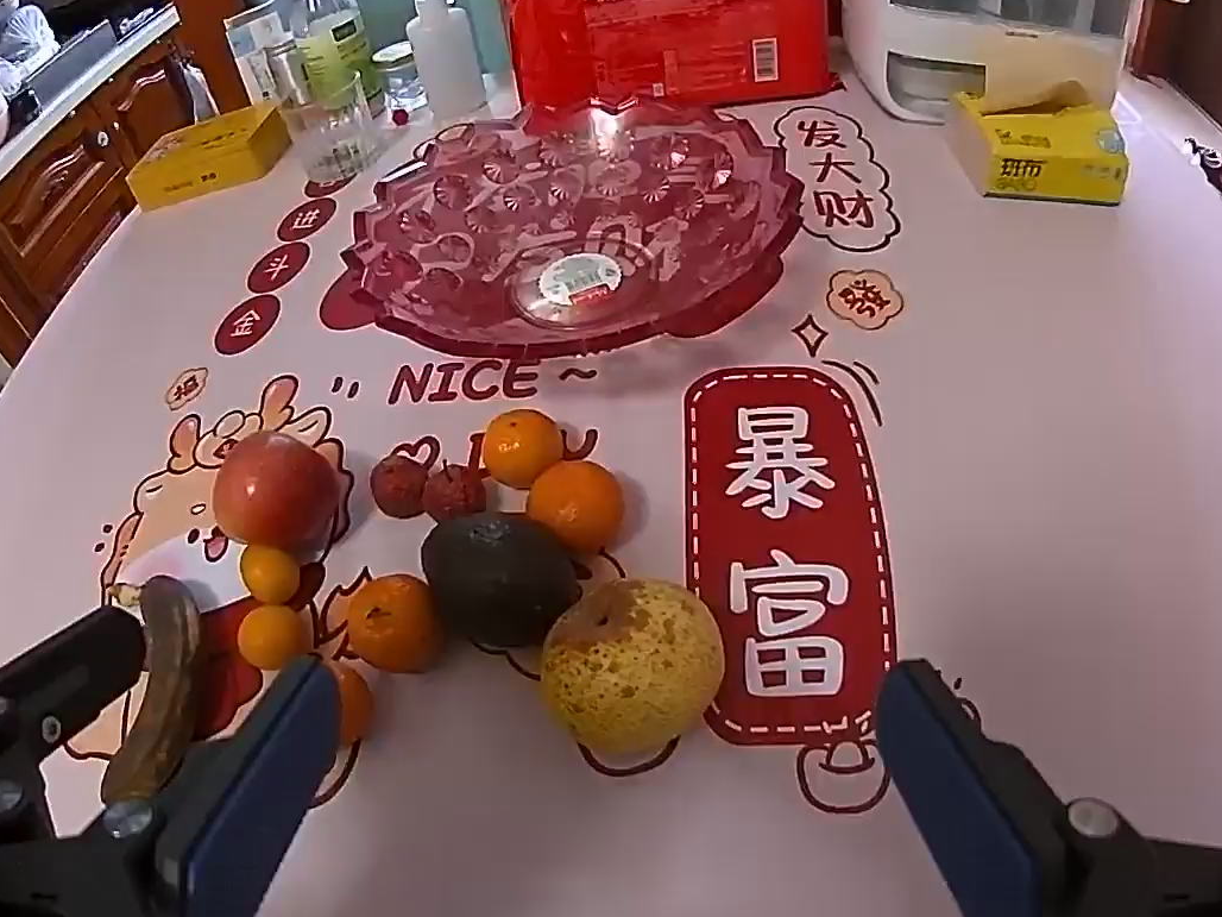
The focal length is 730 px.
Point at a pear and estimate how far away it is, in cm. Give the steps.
Position in the image: (629, 663)
Opposite edges: (568, 729), (698, 600)
Span in pixels = sqrt((698 - 568)^2 + (729 - 600)^2) = 183 px
Real span: about 6.8 cm
Depth = focal length * real span / span in pixels = 730 * 6.8 / 183 = 27.1 cm
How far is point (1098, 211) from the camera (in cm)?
46.7
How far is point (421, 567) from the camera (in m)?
0.352
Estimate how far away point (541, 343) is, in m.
0.335
